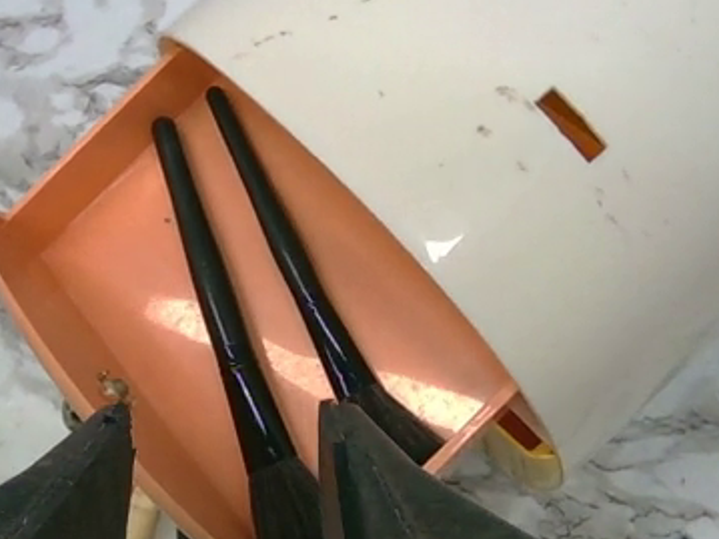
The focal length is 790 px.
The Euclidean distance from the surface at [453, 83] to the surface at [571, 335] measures 8 cm.
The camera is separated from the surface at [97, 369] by 26 cm.
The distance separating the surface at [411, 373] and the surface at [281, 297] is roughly 6 cm.
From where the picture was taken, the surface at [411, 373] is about 27 cm away.
